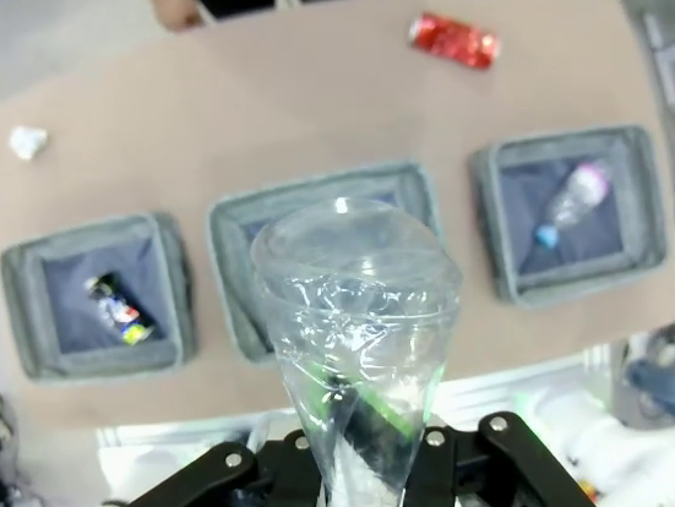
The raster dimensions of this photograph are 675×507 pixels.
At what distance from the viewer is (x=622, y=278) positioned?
21.89 inches

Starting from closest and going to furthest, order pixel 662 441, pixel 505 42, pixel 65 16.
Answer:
pixel 662 441 → pixel 505 42 → pixel 65 16

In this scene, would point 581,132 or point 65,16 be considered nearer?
point 581,132

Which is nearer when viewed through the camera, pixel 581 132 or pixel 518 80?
pixel 581 132

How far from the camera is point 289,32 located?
2.009ft

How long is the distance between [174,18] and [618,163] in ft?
2.50

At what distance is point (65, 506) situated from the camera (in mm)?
1560

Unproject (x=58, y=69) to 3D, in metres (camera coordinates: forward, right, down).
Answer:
(1.453, -1.110, -0.762)

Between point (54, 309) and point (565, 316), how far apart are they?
2.661ft

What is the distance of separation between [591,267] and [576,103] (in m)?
0.26

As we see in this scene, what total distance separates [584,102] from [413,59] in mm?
288

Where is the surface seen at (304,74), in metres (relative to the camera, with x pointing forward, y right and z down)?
(0.615, -0.046, -0.260)

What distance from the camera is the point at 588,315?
0.63 metres

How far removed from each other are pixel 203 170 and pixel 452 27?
1.354 feet

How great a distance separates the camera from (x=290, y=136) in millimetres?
618

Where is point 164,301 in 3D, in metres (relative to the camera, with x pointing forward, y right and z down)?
(0.621, -0.252, 0.069)

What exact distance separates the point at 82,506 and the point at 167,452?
53.24 inches

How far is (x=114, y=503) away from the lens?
58.8cm

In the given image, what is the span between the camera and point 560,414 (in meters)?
0.71

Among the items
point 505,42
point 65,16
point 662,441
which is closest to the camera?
point 662,441

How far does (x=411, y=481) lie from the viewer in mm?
90

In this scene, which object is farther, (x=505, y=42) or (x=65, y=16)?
(x=65, y=16)

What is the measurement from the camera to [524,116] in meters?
0.62
